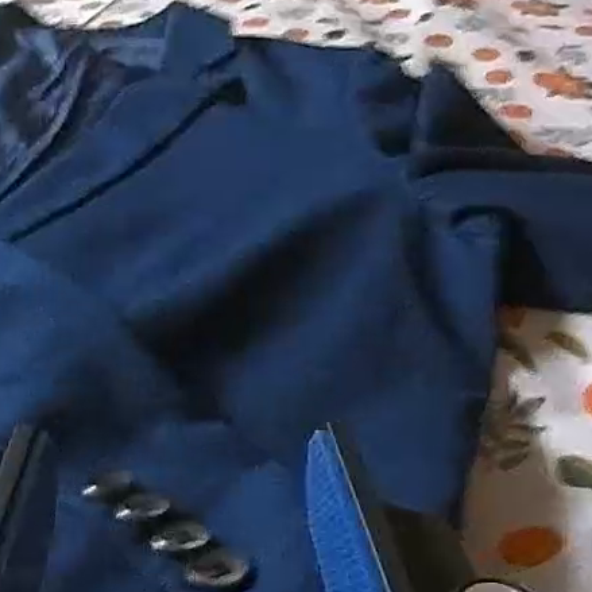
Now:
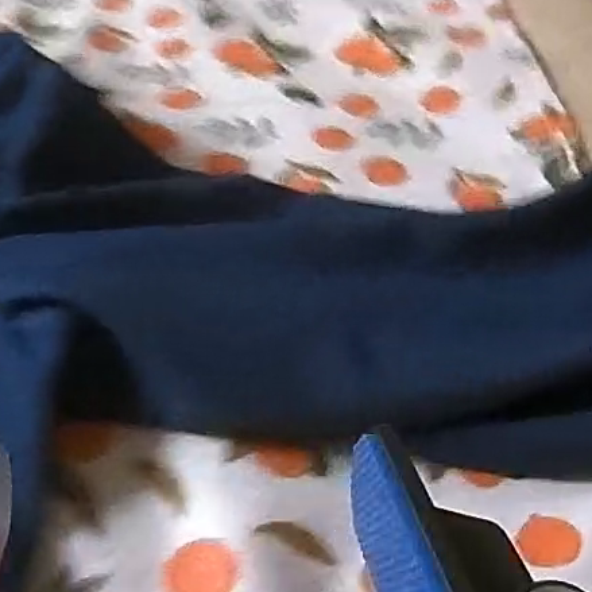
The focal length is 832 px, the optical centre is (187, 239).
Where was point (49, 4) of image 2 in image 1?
[387, 38]
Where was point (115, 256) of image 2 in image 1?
[524, 187]
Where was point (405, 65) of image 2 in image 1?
out of view
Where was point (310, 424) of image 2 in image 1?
out of view
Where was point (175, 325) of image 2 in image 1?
[575, 232]
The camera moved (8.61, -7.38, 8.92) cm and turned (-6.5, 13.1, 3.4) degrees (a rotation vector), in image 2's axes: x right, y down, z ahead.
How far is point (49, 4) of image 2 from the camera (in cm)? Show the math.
Same point in image 1: (387, 38)
Lens distortion: too large to triangulate
Depth ~ 49.4 cm
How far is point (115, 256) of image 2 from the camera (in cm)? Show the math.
Same point in image 1: (524, 187)
Lens distortion: too large to triangulate
Depth ~ 26.8 cm
